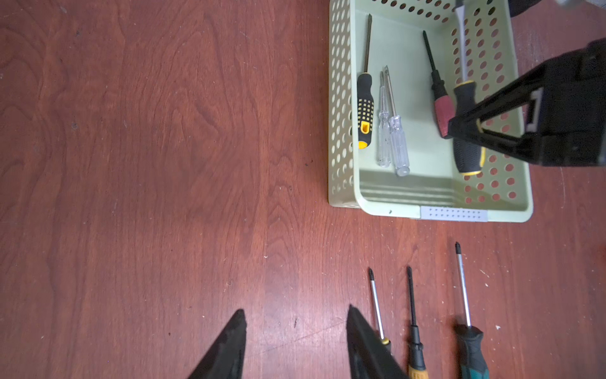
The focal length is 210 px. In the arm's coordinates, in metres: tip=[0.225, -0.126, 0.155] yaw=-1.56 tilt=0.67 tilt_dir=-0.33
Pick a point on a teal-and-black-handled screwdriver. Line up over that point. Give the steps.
Teal-and-black-handled screwdriver: pixel (470, 340)
Spot straight below the gripper: (266, 262)
Error right in the picture: about 0.244 m
Error up in the picture: about -0.093 m
Picture right, in the arm's axes = (cos(yaw), sin(yaw)) = (cos(-1.56), sin(-1.56)) = (0.011, -1.000)
Picture up, in the arm's axes = (-sin(yaw), cos(yaw)) = (1.000, 0.011)
Move = error right * picture right + error up * picture up = 0.244 * (0.011, -1.000) + (-0.093) * (1.000, 0.011) = (-0.090, -0.245) m
Goal = tip + move = (0.225, -0.126) + (-0.090, -0.245) = (0.135, -0.371) m
Length of the move = sqrt((-0.090)^2 + (-0.245)^2) = 0.261 m
Lined up before the move (within 0.02 m)? 0.261 >= 0.02, so no
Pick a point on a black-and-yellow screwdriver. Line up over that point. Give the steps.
Black-and-yellow screwdriver: pixel (365, 79)
Spot straight below the gripper: (266, 262)
Error right in the picture: about 0.120 m
Error up in the picture: about 0.212 m
Picture right, in the arm's axes = (cos(yaw), sin(yaw)) = (cos(-1.56), sin(-1.56)) = (0.011, -1.000)
Picture up, in the arm's axes = (-sin(yaw), cos(yaw)) = (1.000, 0.011)
Move = error right * picture right + error up * picture up = 0.120 * (0.011, -1.000) + 0.212 * (1.000, 0.011) = (0.213, -0.118) m
Goal = tip + move = (0.225, -0.126) + (0.213, -0.118) = (0.438, -0.244) m
Length of the move = sqrt(0.213^2 + (-0.118)^2) = 0.244 m
Lined up before the move (within 0.02 m)? 0.244 >= 0.02, so no
